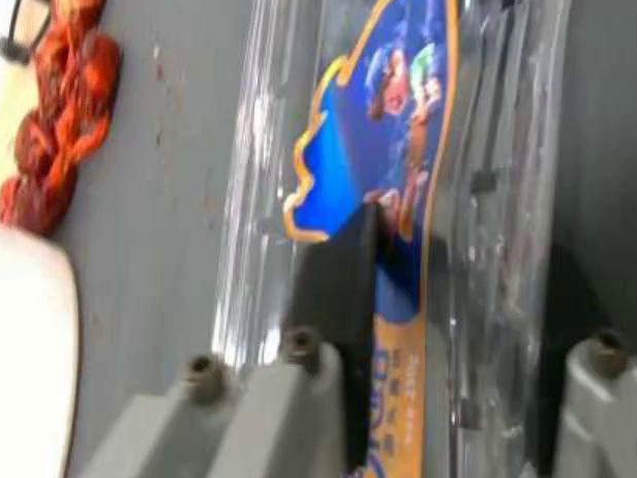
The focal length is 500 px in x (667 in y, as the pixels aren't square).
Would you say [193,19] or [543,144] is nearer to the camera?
[543,144]

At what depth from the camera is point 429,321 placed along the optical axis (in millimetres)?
122

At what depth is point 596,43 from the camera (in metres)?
0.111

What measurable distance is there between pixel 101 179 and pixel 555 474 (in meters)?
0.337

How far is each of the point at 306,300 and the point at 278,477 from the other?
38mm

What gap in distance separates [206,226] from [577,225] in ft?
0.563

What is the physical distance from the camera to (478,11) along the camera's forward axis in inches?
4.96

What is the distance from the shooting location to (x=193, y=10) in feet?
0.971

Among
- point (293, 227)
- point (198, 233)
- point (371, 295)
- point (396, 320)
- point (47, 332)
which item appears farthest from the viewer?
point (47, 332)

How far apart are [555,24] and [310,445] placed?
0.097m

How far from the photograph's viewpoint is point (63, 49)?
44.1 cm

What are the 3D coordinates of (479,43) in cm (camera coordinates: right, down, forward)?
(4.2, -3.8, 12.4)

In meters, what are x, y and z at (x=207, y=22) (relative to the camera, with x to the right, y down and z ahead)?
(-0.059, -0.088, 0.279)

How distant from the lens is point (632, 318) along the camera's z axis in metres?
0.097

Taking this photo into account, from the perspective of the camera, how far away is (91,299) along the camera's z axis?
1.105 ft

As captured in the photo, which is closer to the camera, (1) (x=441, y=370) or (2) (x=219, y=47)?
(1) (x=441, y=370)

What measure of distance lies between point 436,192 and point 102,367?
242mm

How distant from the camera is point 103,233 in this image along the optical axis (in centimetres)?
34.1

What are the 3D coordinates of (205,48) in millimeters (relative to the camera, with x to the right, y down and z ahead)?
(-59, -76, 275)

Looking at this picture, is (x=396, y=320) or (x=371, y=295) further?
(x=396, y=320)

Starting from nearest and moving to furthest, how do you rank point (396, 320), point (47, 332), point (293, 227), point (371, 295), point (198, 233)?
point (371, 295), point (396, 320), point (293, 227), point (198, 233), point (47, 332)

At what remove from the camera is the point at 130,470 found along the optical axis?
0.070m

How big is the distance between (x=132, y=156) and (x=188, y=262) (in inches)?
4.17
